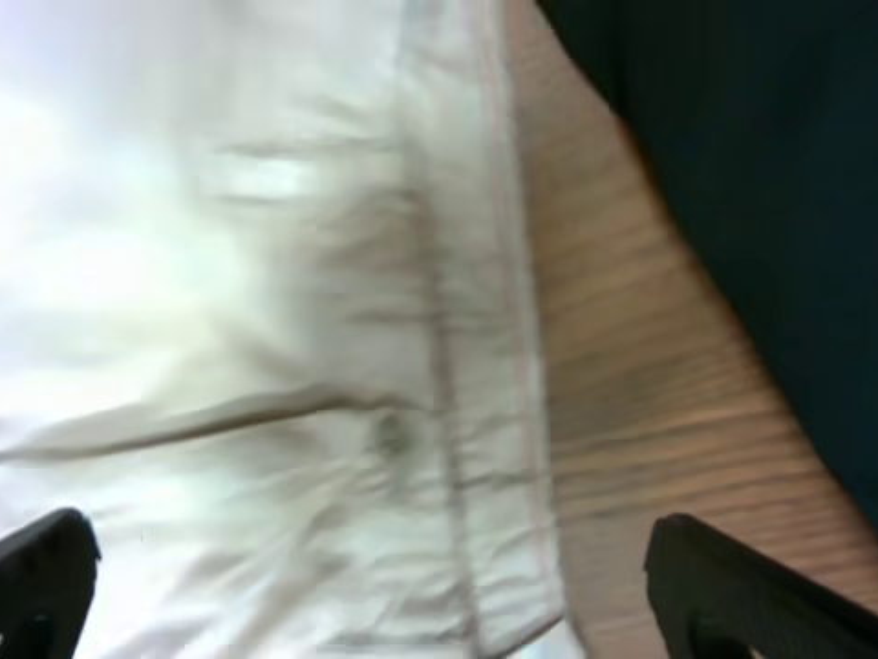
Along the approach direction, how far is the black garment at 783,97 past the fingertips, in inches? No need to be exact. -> Still 4 in.
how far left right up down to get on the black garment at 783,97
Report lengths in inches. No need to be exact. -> I'd say 5 in to the right and 2 in up.
